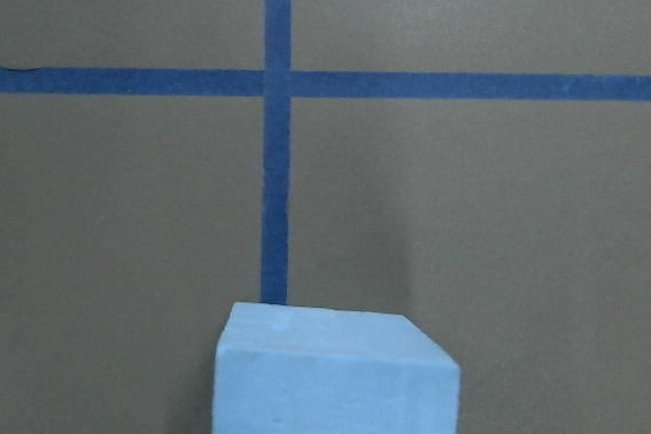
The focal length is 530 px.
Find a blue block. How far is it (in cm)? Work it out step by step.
Pixel: (308, 374)
Edge pixels: (216, 373), (458, 373)
Span in the image = 458 - 216 = 242 px
Actual span ≈ 6.0 cm
Distance from the camera = focal length · actual span / span in the image = 530 · 6.0 / 242 = 13.1 cm
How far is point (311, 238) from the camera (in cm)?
19.4
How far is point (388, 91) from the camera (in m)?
0.198
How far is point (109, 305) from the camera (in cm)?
19.1
